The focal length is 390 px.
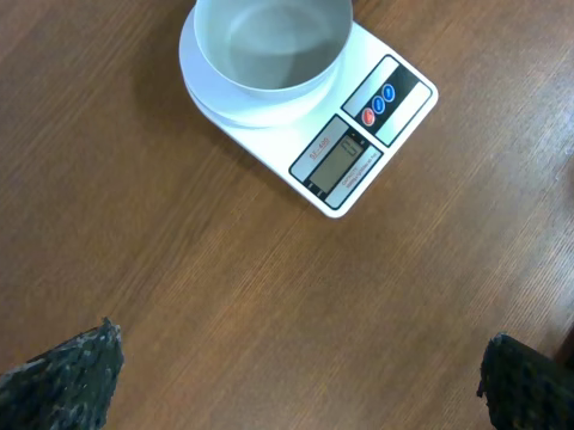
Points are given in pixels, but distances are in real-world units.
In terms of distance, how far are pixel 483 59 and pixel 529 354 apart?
14.12 inches

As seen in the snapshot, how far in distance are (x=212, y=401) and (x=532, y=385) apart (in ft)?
1.020

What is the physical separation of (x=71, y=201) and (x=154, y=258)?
0.328ft

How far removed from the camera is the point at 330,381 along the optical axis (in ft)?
1.083

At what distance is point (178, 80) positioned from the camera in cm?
38.4

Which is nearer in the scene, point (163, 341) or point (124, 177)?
point (163, 341)

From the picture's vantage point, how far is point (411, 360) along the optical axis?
1.071 ft

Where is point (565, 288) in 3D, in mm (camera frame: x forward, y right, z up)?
(323, 242, -64)

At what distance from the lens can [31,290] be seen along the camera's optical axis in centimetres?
36.7

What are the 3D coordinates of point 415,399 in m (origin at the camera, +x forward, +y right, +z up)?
(0.321, 0.109, -0.157)

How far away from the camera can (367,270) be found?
34.1 cm

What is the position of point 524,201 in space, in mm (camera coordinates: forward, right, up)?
(336, 214, 12)

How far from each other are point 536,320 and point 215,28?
1.207 feet

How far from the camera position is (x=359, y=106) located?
1.121ft

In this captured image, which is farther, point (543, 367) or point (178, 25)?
point (178, 25)

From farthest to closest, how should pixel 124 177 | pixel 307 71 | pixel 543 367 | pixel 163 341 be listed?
1. pixel 124 177
2. pixel 163 341
3. pixel 307 71
4. pixel 543 367

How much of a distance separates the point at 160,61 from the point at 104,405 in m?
0.366

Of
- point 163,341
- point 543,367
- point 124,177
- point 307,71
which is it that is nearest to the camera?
point 543,367

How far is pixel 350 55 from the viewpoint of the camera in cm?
34.6

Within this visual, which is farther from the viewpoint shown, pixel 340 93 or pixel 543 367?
pixel 340 93

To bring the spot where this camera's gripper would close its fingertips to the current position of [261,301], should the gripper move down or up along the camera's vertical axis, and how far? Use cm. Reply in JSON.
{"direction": "down", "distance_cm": 4.3}

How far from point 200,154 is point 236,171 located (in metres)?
0.038

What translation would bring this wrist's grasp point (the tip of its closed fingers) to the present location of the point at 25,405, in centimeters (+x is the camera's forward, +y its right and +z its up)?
(-2.9, -4.8, 0.2)

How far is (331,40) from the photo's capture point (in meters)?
0.320

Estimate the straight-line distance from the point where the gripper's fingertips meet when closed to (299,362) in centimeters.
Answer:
25.7

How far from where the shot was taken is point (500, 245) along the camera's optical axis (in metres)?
0.333

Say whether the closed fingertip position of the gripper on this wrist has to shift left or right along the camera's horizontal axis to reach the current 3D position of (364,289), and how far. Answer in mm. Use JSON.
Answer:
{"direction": "right", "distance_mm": 64}
